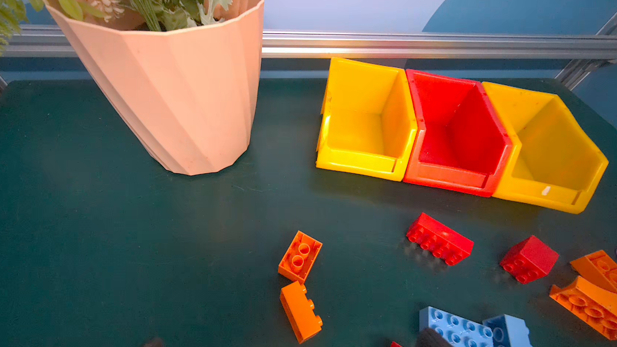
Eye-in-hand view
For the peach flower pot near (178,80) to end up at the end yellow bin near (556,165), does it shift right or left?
Right
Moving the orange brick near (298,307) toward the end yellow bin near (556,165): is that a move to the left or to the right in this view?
Right
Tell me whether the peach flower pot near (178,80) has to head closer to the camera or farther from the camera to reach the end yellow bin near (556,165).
Farther
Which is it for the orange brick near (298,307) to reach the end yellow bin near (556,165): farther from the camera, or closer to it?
Farther
